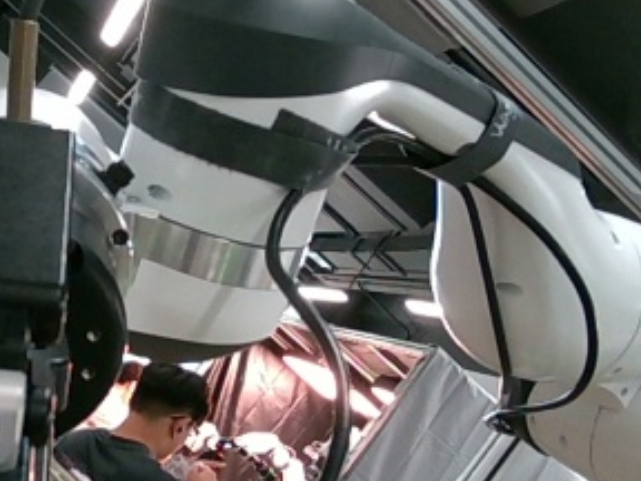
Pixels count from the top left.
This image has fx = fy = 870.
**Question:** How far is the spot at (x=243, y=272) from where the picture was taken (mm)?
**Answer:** Depth: 388 mm.

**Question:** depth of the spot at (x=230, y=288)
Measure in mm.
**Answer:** Looks like 388 mm.

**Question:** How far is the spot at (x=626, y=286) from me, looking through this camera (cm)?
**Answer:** About 53 cm.

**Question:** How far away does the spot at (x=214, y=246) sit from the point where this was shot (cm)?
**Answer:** 38 cm, roughly.

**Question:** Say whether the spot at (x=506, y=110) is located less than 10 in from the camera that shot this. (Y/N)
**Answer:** N

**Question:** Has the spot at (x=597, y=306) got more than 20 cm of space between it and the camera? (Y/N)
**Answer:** Y

